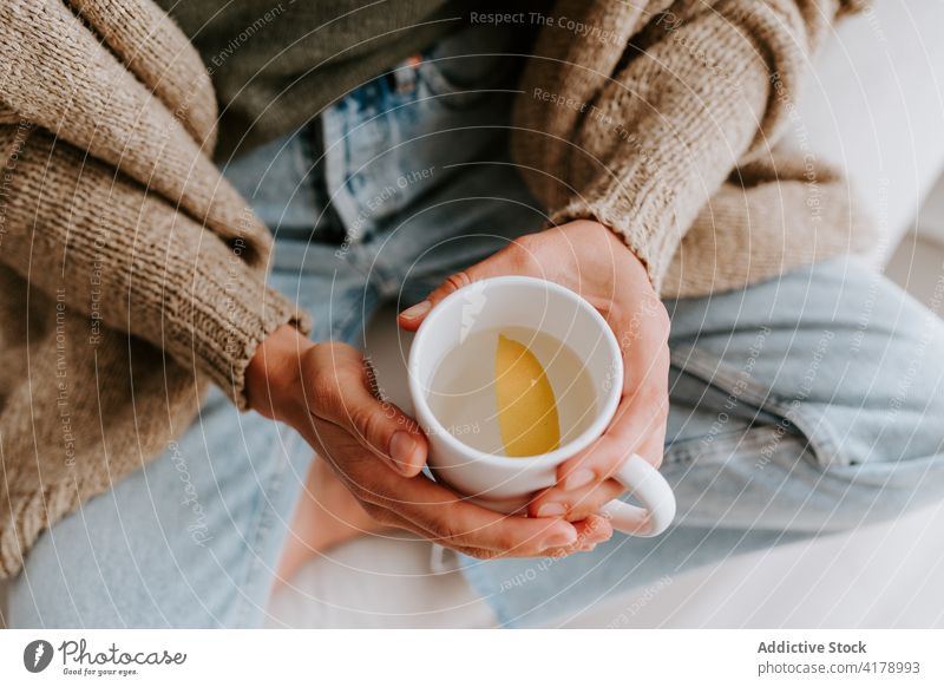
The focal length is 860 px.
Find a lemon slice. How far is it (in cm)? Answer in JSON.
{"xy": [524, 401], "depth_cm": 35.6}
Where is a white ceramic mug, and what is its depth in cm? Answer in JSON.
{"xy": [543, 468], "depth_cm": 33.4}
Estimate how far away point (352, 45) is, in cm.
45.5
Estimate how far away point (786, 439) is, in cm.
48.3
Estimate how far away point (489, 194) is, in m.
0.497
